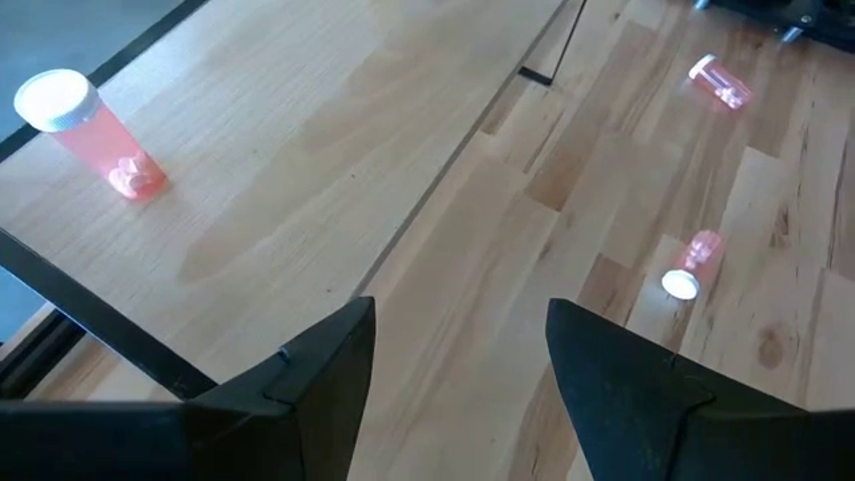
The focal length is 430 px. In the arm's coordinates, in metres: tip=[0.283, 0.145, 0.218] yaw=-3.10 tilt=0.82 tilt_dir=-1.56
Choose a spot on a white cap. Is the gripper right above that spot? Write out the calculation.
White cap: at (681, 285)
Spot straight below the gripper: (436, 414)
Error right in the picture ≈ 0.198 m
Error up in the picture ≈ 0.095 m
Picture right, in the arm's axes = (cos(yaw), sin(yaw)) = (cos(-3.10), sin(-3.10)) = (-0.999, -0.042)
Picture up, in the arm's axes = (-sin(yaw), cos(yaw)) = (0.042, -0.999)
Move = error right × picture right + error up × picture up = 0.198 × (-0.999, -0.042) + 0.095 × (0.042, -0.999) = (-0.194, -0.103) m
Target = tip + move = (0.283, 0.145) + (-0.194, -0.103) = (0.089, 0.042) m
Distance to move = √((-0.194)² + (-0.103)²) = 0.220 m
Lined up (within 0.02 m)? 0.220 ≥ 0.02, so no
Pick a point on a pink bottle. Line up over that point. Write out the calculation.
Pink bottle: at (60, 106)
Spot straight below the gripper: (436, 414)
Error right in the picture ≈ -0.150 m
Error up in the picture ≈ 0.089 m
Picture right, in the arm's axes = (cos(yaw), sin(yaw)) = (cos(-3.10), sin(-3.10)) = (-0.999, -0.042)
Picture up, in the arm's axes = (-sin(yaw), cos(yaw)) = (0.042, -0.999)
Move = error right × picture right + error up × picture up = -0.150 × (-0.999, -0.042) + 0.089 × (0.042, -0.999) = (0.154, -0.083) m
Target = tip + move = (0.283, 0.145) + (0.154, -0.083) = (0.437, 0.062) m
Distance to move = √(0.154² + (-0.083)²) = 0.175 m
Lined up already (within 0.02 m)? 0.175 ≥ 0.02, so no
